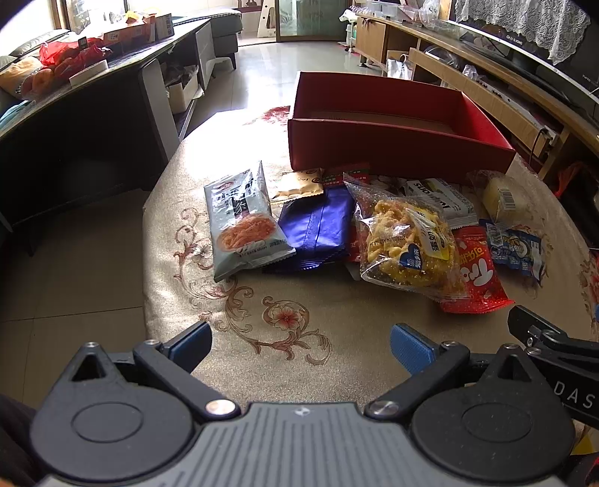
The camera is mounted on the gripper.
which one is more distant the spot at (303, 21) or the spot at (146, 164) The spot at (303, 21).
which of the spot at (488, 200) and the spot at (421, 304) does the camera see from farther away The spot at (488, 200).
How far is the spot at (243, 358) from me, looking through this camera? 195 mm.
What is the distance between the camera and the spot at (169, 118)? 506 mm.
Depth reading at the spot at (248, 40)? 2138 mm.
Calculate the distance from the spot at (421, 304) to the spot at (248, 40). 3039 mm.
